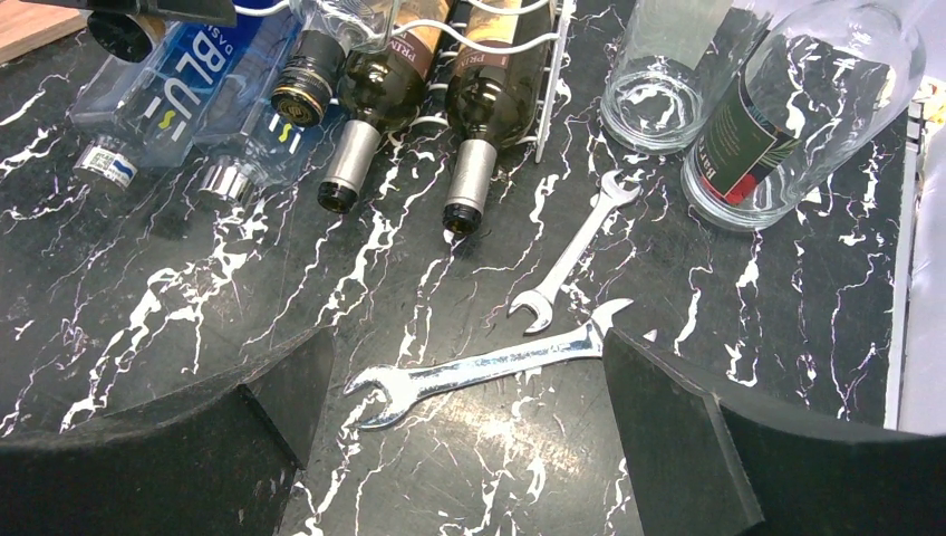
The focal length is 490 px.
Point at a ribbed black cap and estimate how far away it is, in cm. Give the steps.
Location: (307, 80)
Opposite edges: (289, 121), (328, 36)
Size in the image = √((328 − 289)² + (121 − 36)²) = 94 px
True size ≈ 5.5 cm
Distance from the camera = focal length × true size / size in the image = 490 × 5.5 / 94 = 28.7 cm
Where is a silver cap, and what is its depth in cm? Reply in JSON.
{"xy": [103, 168], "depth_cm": 34.1}
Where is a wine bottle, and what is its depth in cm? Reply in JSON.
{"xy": [383, 86], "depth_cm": 37.3}
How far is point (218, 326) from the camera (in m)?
0.35
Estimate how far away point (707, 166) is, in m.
0.37
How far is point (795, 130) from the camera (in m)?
0.30
